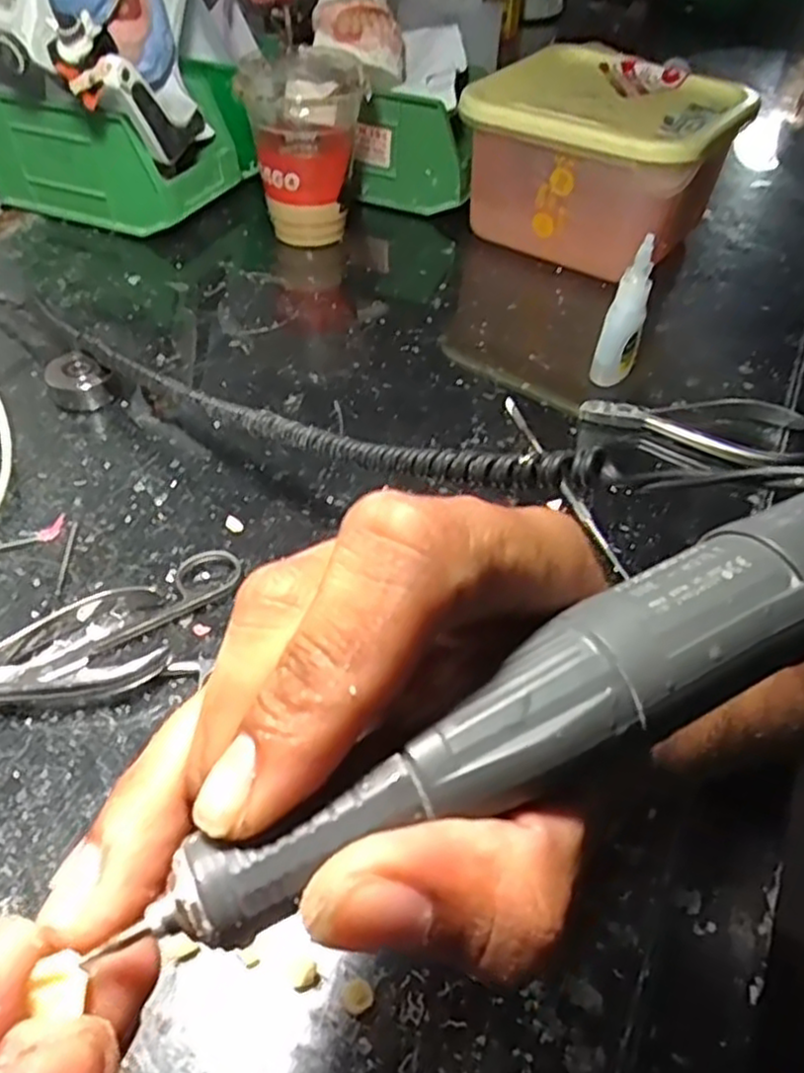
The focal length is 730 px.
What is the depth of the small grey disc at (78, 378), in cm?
41.5
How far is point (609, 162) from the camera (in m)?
0.485
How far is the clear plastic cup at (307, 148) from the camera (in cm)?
54.4
